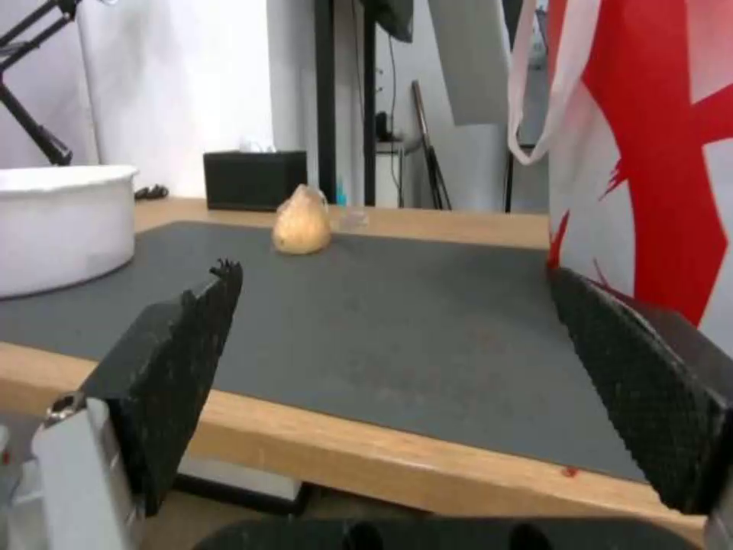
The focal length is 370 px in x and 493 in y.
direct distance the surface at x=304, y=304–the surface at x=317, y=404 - 14.9 centimetres
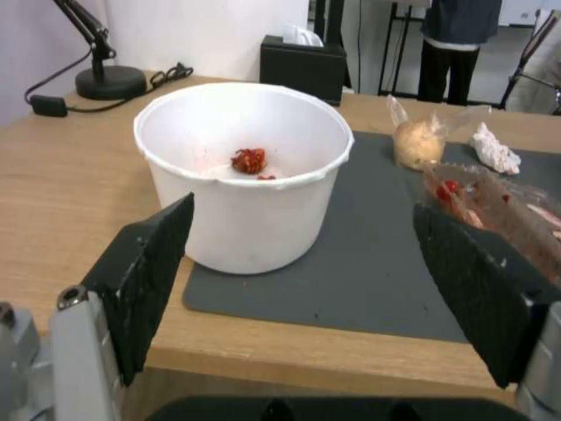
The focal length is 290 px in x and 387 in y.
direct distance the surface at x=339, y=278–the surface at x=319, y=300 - 3.5 centimetres
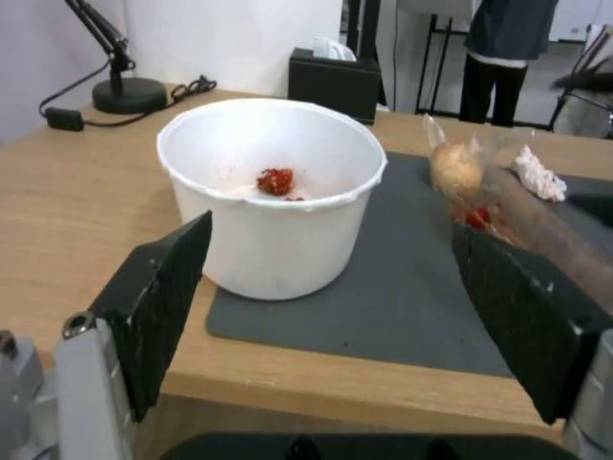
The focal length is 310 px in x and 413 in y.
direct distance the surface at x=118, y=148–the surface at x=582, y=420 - 60.1 centimetres
